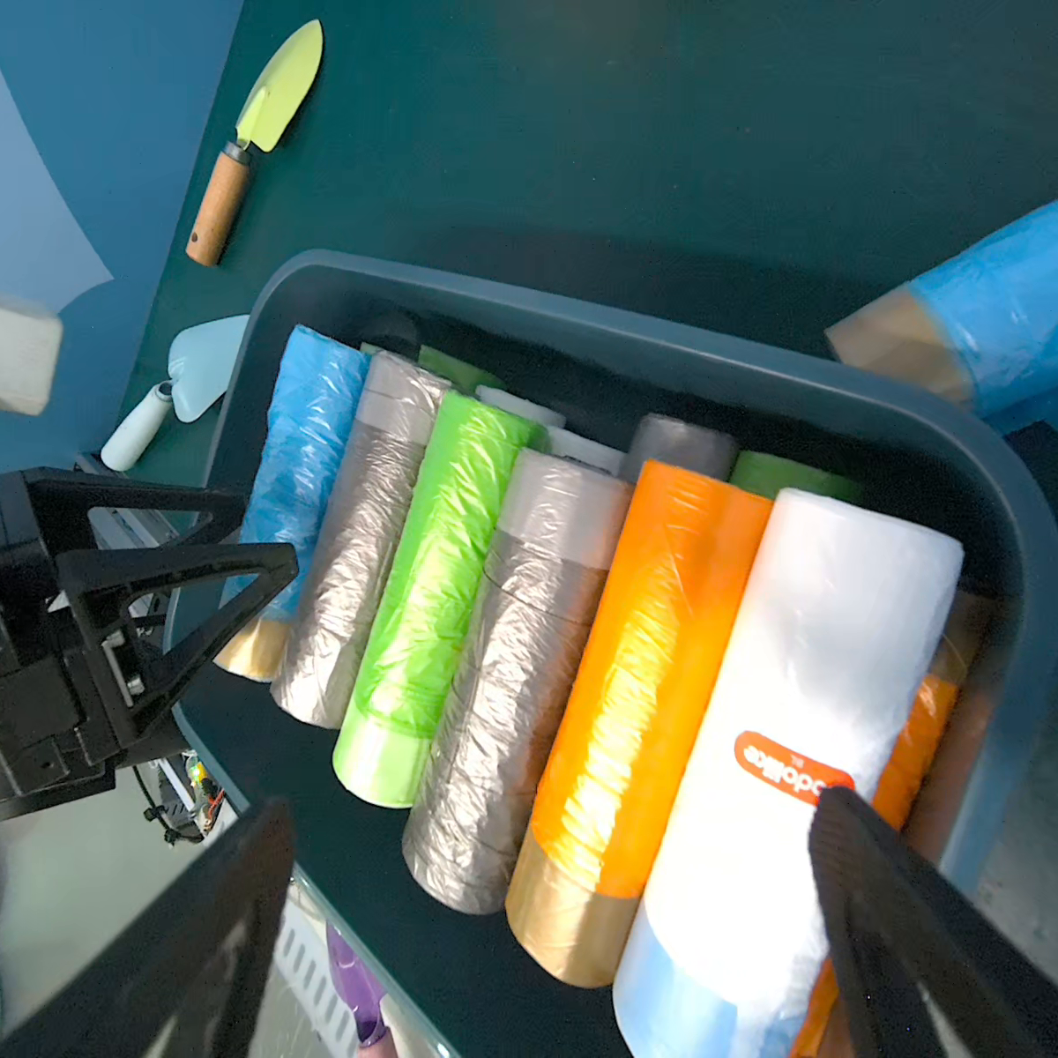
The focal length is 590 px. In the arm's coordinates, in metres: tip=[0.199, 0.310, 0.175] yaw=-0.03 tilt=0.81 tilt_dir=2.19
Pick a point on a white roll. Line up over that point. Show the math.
White roll: pixel (805, 660)
Where the gripper would land: (701, 748)
Offset right in the picture ~ 0.027 m
Offset up in the picture ~ 0.023 m
Picture right, in the arm's axes = (cos(yaw), sin(yaw)) = (cos(-0.03), sin(-0.03)) = (1.000, -0.030)
Picture up, in the arm's axes = (-sin(yaw), cos(yaw)) = (0.030, 1.000)
Move = offset right * picture right + offset up * picture up = 0.027 * (1.000, -0.030) + 0.023 * (0.030, 1.000) = (0.028, 0.022) m
Target = tip + move = (0.199, 0.310) + (0.028, 0.022) = (0.227, 0.332) m
Distance to move = sqrt(0.028**2 + 0.022**2) = 0.036 m
Already lined up (within 0.02 m)? 0.036 >= 0.02, so no
